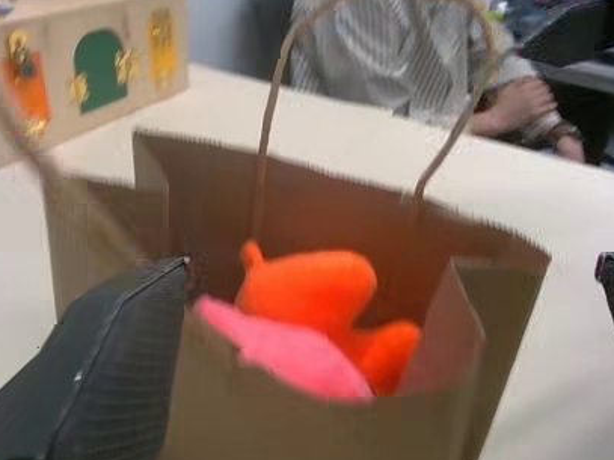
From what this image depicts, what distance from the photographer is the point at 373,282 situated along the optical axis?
27.6cm

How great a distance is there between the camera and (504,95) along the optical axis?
1.102 metres

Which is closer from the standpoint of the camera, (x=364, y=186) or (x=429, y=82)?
(x=364, y=186)

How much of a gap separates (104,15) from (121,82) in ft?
0.270

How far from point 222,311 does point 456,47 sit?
0.988 meters

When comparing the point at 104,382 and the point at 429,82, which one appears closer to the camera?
the point at 104,382

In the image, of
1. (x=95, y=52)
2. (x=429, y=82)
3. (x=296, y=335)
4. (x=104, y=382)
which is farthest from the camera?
(x=429, y=82)

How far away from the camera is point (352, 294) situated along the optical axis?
273 mm

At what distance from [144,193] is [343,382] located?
0.406 ft

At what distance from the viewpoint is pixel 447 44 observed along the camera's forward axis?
1105mm

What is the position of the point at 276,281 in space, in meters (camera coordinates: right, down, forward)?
(-0.015, 0.024, 0.277)

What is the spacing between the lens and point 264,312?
0.274 meters

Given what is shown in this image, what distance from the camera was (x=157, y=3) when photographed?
779 mm

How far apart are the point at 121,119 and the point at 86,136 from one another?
0.064m

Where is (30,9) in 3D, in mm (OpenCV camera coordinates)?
(-287, -229, 624)

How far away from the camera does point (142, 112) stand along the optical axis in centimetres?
79.1

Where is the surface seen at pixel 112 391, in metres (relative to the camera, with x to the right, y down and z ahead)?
(-0.022, 0.018, 0.069)

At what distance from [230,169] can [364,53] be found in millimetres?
847

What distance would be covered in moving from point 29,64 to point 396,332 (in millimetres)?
531

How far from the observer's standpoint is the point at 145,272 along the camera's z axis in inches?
3.59

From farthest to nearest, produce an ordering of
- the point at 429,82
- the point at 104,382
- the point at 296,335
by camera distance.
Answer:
1. the point at 429,82
2. the point at 296,335
3. the point at 104,382

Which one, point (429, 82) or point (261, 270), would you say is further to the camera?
point (429, 82)

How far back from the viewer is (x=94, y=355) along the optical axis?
6.7 centimetres
